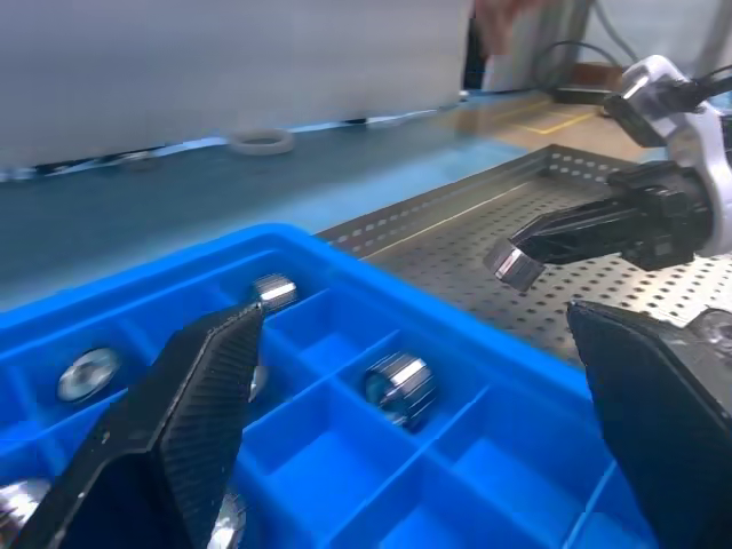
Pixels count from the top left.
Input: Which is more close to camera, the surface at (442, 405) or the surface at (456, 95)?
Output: surface at (442, 405)
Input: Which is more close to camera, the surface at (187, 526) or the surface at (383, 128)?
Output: surface at (187, 526)
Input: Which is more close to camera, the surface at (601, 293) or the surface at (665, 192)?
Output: surface at (665, 192)
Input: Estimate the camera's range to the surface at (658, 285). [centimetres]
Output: 35.7
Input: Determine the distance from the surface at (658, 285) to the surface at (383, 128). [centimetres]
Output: 50.9
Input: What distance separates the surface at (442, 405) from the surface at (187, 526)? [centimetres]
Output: 18.0
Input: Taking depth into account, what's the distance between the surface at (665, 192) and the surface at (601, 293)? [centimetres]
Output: 12.0
